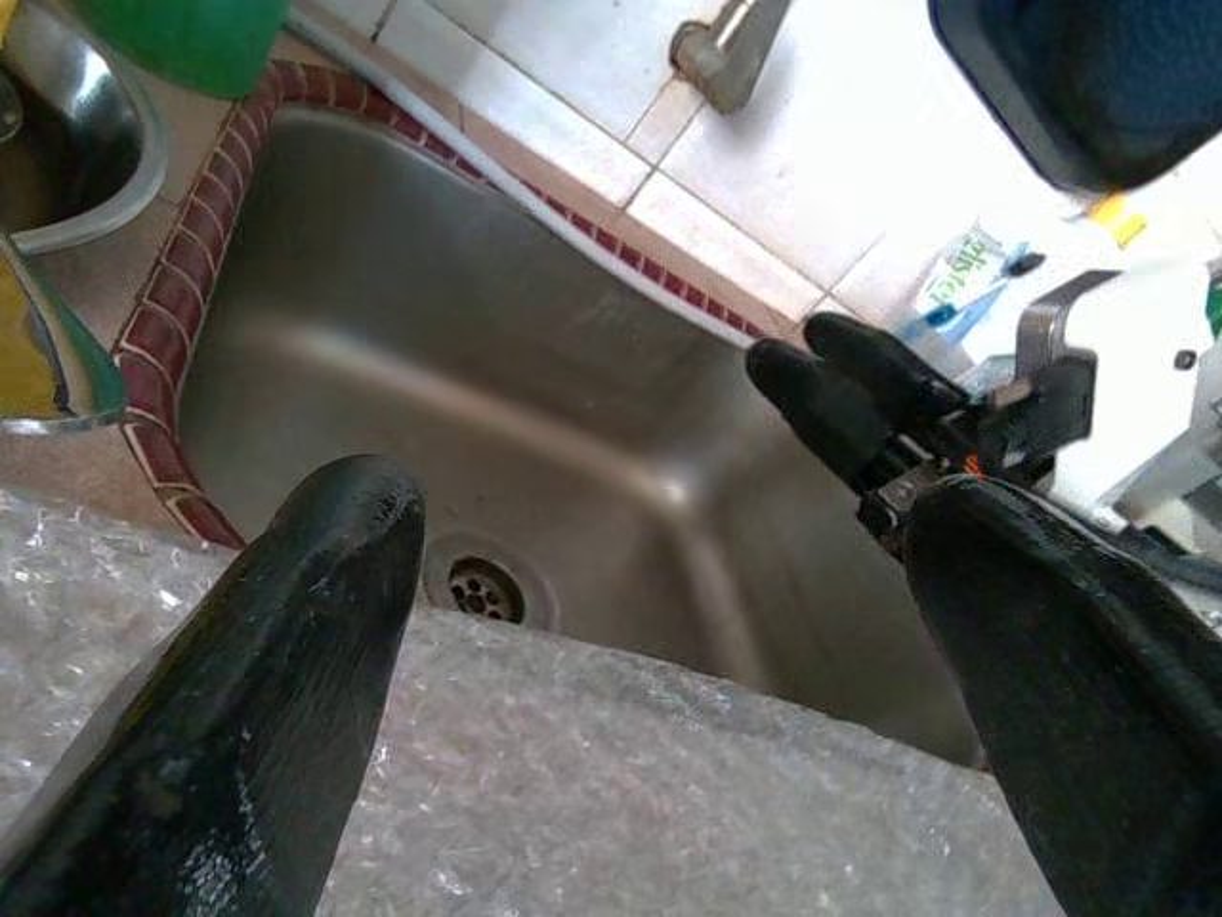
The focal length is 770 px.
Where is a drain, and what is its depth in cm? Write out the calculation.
Position in the image: (485, 591)
Opposite edges: (449, 579), (522, 597)
Size in pixels = sqrt((522 - 449)^2 + (597 - 579)^2) = 75 px
Actual size: about 4.7 cm
Depth = focal length * actual size / size in pixels = 770 * 4.7 / 75 = 48.3 cm
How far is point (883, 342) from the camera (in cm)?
25.5
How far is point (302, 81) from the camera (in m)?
0.36
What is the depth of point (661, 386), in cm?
55.0
